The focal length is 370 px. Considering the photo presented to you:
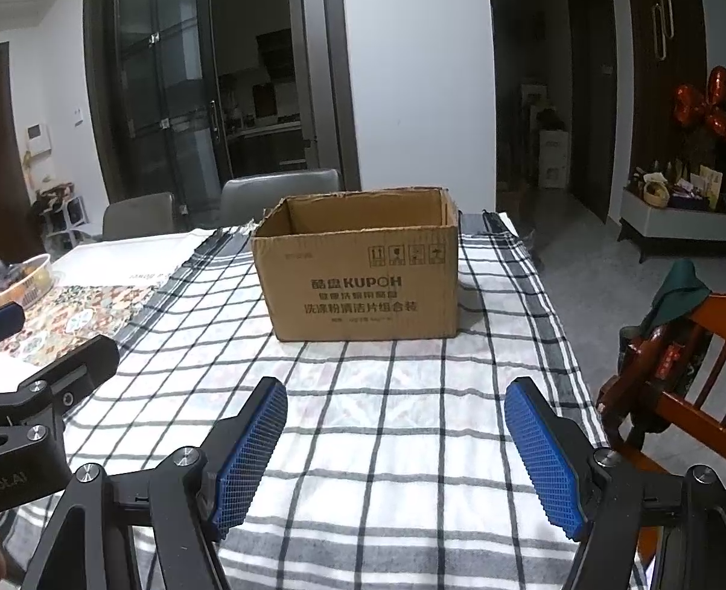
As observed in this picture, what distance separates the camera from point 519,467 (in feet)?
0.93

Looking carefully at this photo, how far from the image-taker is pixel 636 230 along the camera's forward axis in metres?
1.90

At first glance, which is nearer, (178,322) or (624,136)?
(178,322)

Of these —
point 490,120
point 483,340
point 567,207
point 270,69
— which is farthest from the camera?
point 270,69

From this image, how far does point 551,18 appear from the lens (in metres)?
2.52

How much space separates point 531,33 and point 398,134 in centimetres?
280.7

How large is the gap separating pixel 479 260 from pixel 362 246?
0.988 feet

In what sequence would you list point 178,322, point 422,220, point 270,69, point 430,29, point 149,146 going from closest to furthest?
point 422,220 < point 178,322 < point 430,29 < point 149,146 < point 270,69

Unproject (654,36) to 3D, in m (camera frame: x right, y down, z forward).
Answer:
(1.789, -1.625, 1.348)

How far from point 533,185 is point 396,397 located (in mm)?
3535

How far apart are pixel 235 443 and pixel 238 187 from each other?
0.98 metres

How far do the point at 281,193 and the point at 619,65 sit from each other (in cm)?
251.1

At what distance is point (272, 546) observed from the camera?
0.25 meters

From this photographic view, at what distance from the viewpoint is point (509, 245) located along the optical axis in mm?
660

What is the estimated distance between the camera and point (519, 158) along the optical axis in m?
3.33

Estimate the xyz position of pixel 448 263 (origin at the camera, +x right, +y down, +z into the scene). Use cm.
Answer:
(9.2, -3.3, 39.3)

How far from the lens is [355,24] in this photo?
4.004 feet

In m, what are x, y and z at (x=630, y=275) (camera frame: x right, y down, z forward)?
(1.558, -0.102, 1.766)

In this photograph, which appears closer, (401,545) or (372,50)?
(401,545)

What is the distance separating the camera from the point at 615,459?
6.8 cm

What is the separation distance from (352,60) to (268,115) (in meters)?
2.72

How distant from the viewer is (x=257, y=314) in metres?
0.56
